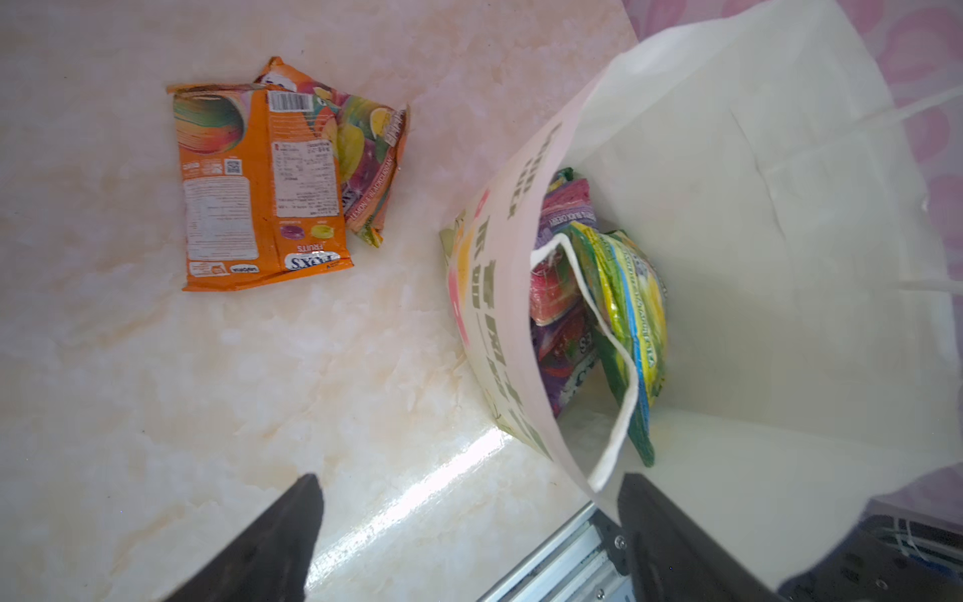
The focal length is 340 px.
Judging by the camera view, is the orange pouch located at (256, 134) farther away than 21 cm from the gripper's fingertips, straight-line? Return a boolean.
true
Determine whether the fruit-printed pouch located at (372, 126) lies to the left or right of the gripper fingers in image coordinates.
left
